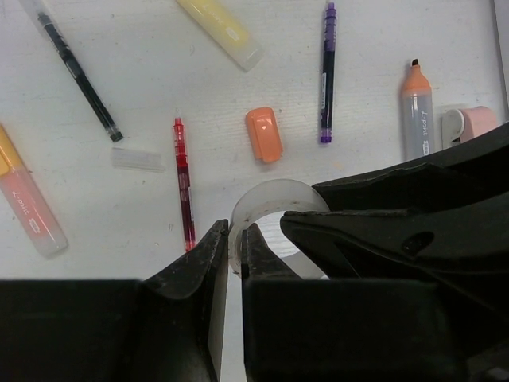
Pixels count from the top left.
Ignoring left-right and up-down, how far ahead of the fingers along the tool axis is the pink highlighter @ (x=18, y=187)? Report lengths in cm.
7.9 cm

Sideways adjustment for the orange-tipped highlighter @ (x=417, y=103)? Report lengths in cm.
14.8 cm to the right

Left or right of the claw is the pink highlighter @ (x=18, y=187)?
left

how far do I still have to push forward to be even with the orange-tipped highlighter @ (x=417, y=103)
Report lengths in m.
0.145 m

